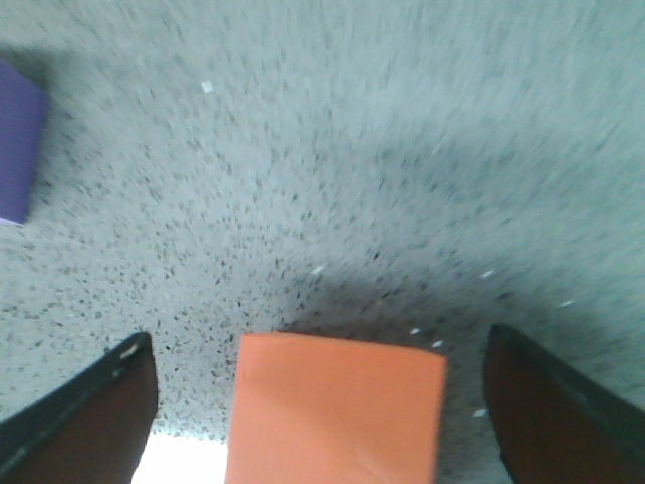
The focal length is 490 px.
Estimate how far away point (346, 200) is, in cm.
21.2
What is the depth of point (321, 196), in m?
0.213
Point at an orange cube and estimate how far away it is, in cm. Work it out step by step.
Location: (333, 410)
Edges: (234, 405), (438, 428)
Size in pixels = sqrt((438 - 234)^2 + (428 - 405)^2) = 205 px
True size: about 5.7 cm
Distance from the camera = focal length * true size / size in pixels = 490 * 5.7 / 205 = 13.6 cm
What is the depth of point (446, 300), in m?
0.202
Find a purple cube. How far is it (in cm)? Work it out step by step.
Location: (23, 101)
Edges: (24, 78), (24, 223)
Size in pixels = 223 - 78 = 145 px
True size: about 6.0 cm
Distance from the camera = focal length * true size / size in pixels = 490 * 6.0 / 145 = 20.3 cm
